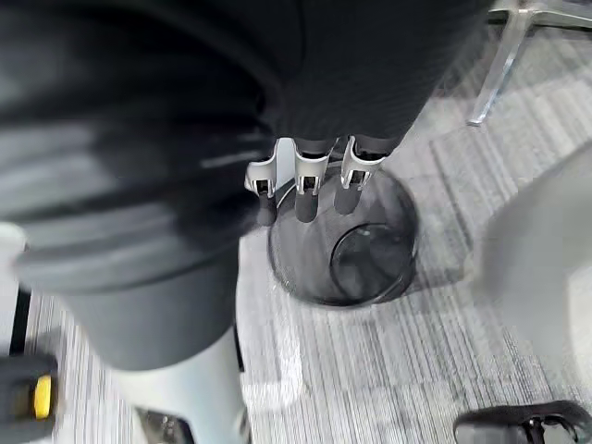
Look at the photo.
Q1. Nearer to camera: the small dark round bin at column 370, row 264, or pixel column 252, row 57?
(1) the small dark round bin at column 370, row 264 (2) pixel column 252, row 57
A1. (2) pixel column 252, row 57

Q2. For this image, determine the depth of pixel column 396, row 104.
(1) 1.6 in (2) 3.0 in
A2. (2) 3.0 in

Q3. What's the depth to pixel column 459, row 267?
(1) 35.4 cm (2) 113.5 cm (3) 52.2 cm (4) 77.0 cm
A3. (3) 52.2 cm

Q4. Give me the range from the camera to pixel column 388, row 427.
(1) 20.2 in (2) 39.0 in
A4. (1) 20.2 in

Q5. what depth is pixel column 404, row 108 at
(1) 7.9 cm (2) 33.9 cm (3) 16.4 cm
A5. (1) 7.9 cm

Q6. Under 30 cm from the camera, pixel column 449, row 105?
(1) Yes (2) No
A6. (2) No

